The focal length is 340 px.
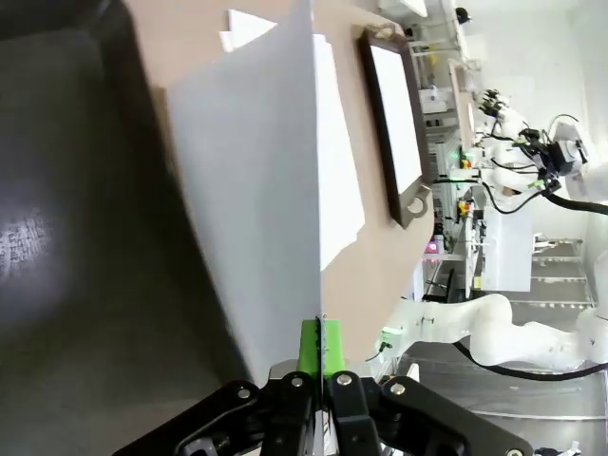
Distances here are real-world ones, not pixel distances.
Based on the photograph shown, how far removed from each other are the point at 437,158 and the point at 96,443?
2.244m

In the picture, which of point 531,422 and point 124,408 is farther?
point 531,422

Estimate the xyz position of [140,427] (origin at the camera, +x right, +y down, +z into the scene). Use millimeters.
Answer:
(-122, 147, 210)

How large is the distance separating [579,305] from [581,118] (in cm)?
257.8

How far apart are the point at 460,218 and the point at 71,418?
99.24 inches

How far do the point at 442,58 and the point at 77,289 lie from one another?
13.555ft

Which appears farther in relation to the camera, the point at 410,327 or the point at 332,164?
the point at 410,327

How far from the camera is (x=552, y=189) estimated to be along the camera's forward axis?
600 millimetres

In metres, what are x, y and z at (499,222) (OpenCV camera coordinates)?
(1.372, -0.063, 2.126)

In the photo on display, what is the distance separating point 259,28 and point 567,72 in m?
5.051

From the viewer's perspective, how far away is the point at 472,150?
7.783 feet

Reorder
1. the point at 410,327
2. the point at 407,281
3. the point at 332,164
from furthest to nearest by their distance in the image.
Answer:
the point at 410,327
the point at 407,281
the point at 332,164

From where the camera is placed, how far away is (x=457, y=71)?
73.33 inches

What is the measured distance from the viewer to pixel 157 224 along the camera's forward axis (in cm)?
22.9

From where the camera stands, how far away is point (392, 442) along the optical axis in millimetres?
92

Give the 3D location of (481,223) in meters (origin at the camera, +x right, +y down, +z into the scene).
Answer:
(1.282, -0.059, 2.236)

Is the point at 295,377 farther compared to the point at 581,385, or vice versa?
the point at 581,385

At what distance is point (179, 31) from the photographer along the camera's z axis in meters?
0.242

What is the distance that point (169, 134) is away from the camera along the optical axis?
23.9 cm

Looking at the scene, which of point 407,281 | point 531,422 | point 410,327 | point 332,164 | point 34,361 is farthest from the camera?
point 531,422

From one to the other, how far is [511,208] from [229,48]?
2.278 m

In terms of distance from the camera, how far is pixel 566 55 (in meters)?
3.171

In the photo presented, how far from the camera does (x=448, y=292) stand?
2.892 meters
